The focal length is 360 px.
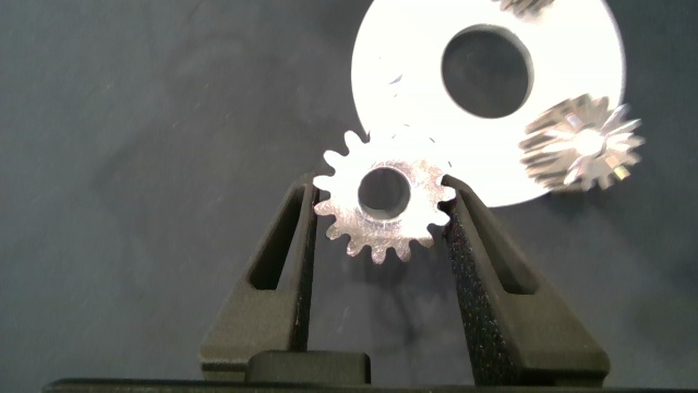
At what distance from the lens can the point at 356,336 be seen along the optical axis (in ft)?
0.612

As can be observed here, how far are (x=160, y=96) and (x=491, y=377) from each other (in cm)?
19.7

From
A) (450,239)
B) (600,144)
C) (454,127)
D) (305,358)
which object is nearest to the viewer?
(305,358)

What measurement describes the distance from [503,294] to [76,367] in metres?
0.219

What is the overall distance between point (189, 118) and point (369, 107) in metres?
0.096

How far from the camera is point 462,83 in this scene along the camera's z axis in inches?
7.35

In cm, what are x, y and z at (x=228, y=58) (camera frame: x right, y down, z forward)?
(-6.5, -7.4, 18.9)

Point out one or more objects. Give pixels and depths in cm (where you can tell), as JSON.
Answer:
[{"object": "gear", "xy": [384, 204]}, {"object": "disc", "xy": [398, 98], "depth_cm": 18.0}]

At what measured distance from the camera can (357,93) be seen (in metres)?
0.180

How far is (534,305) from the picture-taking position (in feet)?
0.240

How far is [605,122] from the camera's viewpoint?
15.4 cm

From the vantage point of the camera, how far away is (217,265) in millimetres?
186

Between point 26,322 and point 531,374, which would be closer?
point 531,374

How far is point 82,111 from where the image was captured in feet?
0.620

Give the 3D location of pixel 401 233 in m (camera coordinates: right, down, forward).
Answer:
(0.016, 0.011, 0.104)

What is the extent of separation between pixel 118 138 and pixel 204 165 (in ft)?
0.161

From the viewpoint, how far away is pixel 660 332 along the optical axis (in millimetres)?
187

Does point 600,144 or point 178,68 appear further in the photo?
point 178,68
